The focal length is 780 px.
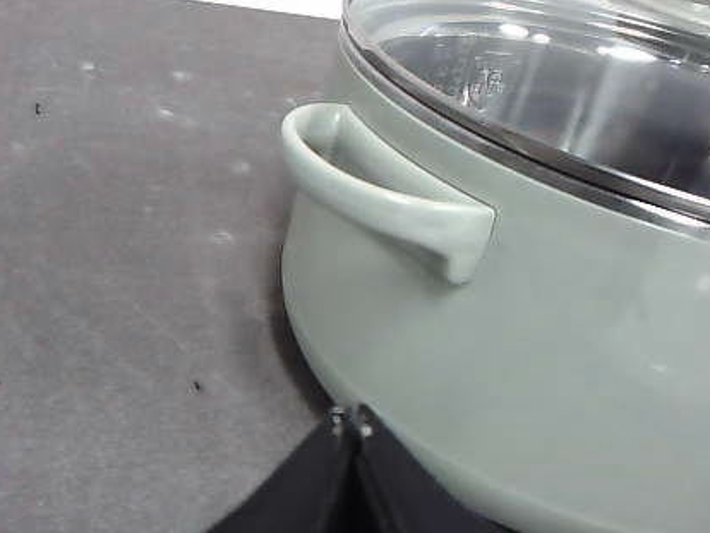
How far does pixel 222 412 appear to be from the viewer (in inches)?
11.86

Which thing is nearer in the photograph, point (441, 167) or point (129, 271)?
point (441, 167)

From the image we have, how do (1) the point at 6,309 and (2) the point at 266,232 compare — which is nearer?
(1) the point at 6,309

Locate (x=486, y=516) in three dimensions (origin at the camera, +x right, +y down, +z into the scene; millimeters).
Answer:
(44, 85, 264)

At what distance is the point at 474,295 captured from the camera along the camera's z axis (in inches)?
8.96

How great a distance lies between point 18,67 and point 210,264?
0.818 ft

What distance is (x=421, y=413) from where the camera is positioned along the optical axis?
10.06 inches

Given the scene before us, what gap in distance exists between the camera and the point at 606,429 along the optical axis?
8.96 inches

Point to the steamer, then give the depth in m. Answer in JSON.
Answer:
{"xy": [595, 359], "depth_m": 0.218}

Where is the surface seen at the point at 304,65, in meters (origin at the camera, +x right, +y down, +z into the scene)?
(-0.042, -0.165, 0.641)

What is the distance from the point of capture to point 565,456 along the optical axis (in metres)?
0.236

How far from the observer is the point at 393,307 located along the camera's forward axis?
0.250m

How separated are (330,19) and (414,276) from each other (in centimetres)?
58.2

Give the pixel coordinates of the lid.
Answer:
(647, 67)

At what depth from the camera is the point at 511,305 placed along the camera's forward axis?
0.222m

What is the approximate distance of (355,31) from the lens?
264 millimetres

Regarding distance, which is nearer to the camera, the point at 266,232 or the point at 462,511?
the point at 462,511

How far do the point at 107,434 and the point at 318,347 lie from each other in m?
0.082

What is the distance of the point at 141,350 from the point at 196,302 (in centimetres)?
4.1
